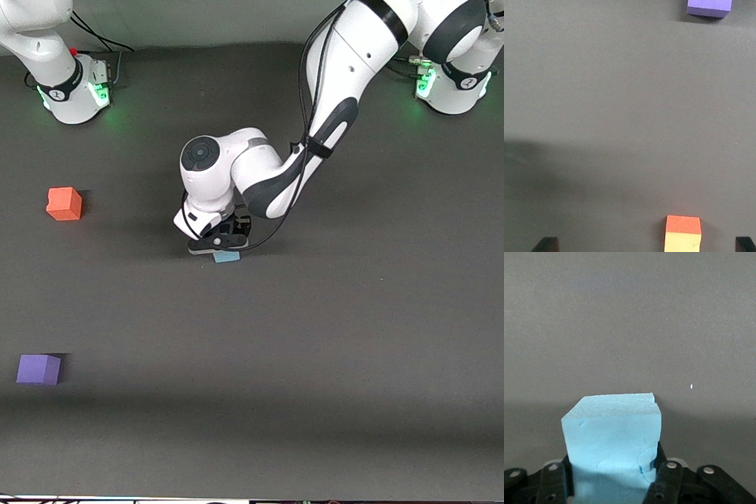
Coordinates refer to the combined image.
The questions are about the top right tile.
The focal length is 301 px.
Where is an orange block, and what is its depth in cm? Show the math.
Pixel: (682, 242)
Edge pixels: (664, 239), (700, 242)
Size in pixels = √((700 - 664)² + (242 - 239)²) = 36 px
True size ≈ 6.0 cm
Depth = focal length × true size / size in pixels = 301 × 6.0 / 36 = 50.2 cm
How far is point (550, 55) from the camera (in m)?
0.51
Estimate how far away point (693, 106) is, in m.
0.51
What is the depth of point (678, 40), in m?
0.49
